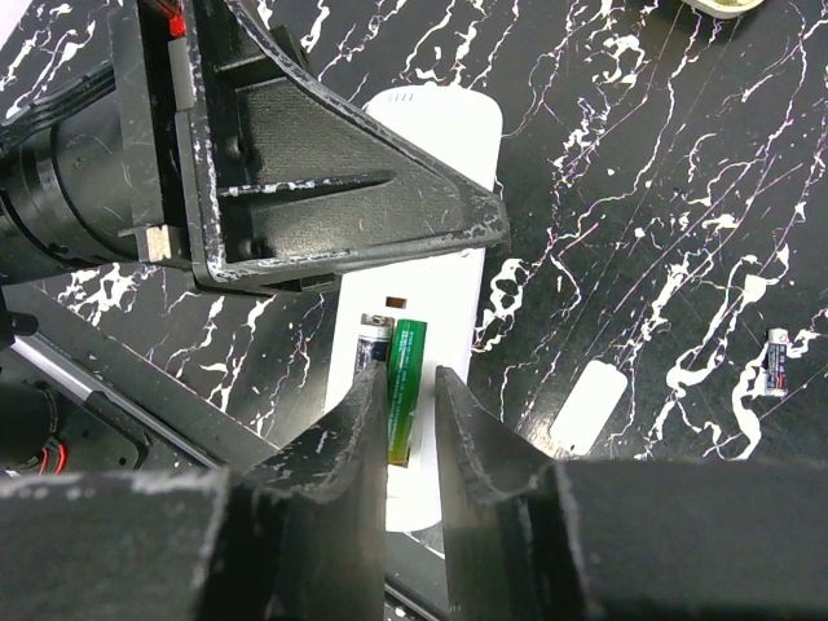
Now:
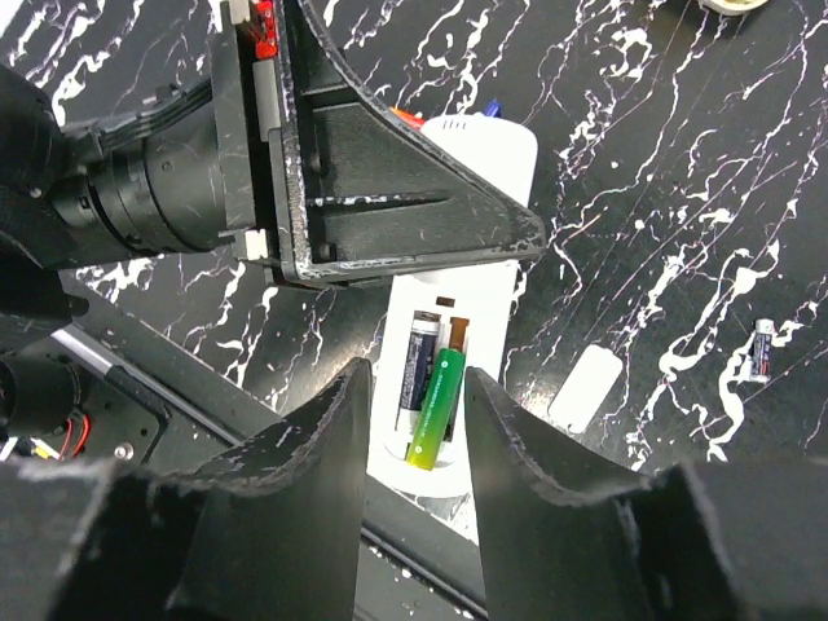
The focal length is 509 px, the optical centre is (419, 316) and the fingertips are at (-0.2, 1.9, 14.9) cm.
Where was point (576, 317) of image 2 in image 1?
[576, 331]
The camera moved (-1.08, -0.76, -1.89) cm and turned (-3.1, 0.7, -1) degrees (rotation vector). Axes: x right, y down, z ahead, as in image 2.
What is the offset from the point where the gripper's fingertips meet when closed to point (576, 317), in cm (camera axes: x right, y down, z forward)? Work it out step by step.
Same point in image 1: (576, 331)
Lens distortion: small
With the camera's turn undone = (576, 331) rotated by (3.1, -0.7, 1) degrees = (569, 306)
Shift in y = 306 - 317 = -11 px
Pixels from centre = 306 - 316 = -10 px
Depth = (focal length × move down - pixels from centre × move ahead) / shift = (509 × (-0.76) - (-10) × (-1.89)) / (-11) = (-386.84 - 18.9) / (-11) = -405.74 / (-11) = 36.9 cm
Right of the camera = (x - centre x) × depth / focal length = (576 - 419) × 36.9 / 509 = 11.4 cm
Down from the camera = (y - centre y) × depth / focal length = (317 - 316) × 36.9 / 509 = 0.1 cm
Offset = (right, down, depth) - fingertips = (11.4, 0.1, 36.9) - (-0.2, 1.9, 14.9) = (11.6, -1.8, 22.0) cm
Would the fingertips close on that exact spot? no
